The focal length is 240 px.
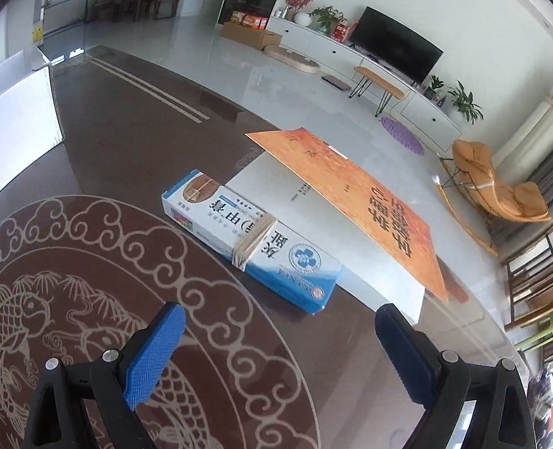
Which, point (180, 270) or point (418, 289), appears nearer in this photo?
point (180, 270)

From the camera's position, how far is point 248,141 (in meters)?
0.261

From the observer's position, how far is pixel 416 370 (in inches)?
2.39

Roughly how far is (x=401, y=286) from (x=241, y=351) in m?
0.143

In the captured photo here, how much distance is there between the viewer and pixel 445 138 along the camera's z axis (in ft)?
6.059

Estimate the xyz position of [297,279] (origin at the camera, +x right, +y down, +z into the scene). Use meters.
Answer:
(0.014, 0.036, 0.156)

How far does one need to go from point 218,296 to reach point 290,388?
82 millimetres

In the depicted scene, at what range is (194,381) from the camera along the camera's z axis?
12.0 centimetres

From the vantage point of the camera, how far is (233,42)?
2.161m

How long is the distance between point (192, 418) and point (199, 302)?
81 millimetres

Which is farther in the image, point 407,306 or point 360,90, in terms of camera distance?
point 360,90

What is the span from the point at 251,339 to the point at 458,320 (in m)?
0.257

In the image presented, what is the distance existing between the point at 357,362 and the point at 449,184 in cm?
191.9

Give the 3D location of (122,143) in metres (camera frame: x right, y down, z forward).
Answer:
(-0.162, -0.087, 0.205)

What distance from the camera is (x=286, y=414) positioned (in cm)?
12.3

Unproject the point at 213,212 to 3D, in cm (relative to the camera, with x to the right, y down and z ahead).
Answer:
(-4.5, -0.9, 16.7)

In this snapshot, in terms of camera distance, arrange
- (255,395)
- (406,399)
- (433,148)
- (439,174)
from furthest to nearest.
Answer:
1. (433,148)
2. (439,174)
3. (406,399)
4. (255,395)

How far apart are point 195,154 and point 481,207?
2.414m

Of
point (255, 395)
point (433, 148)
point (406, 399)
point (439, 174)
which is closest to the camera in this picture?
point (255, 395)

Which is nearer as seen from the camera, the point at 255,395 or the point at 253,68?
the point at 255,395

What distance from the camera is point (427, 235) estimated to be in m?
0.231

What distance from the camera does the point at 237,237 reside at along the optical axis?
162 mm

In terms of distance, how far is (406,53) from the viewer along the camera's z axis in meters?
1.675
